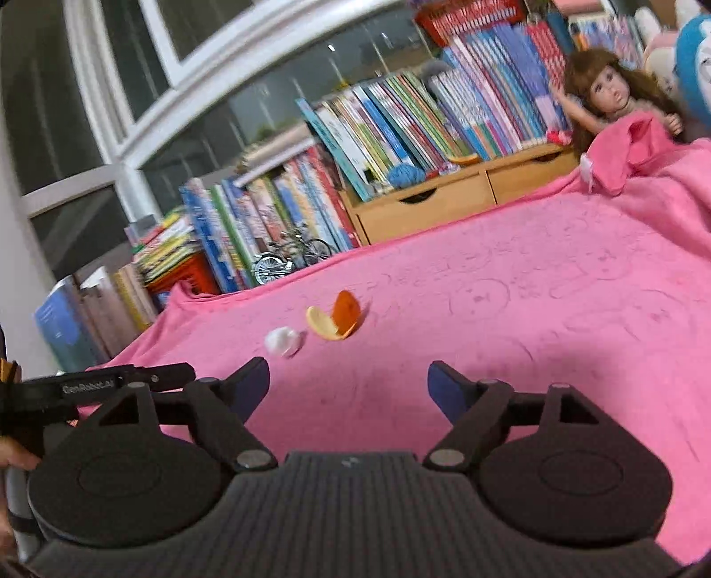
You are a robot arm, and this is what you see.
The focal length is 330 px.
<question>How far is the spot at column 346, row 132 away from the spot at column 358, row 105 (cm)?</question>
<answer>5.9 cm.</answer>
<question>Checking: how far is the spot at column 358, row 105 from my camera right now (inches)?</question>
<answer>22.5 in.</answer>
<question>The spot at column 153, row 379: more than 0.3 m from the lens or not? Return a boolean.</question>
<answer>False</answer>
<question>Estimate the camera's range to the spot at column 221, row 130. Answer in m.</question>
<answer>0.886 m.</answer>
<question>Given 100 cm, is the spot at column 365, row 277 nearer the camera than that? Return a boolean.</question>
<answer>True</answer>
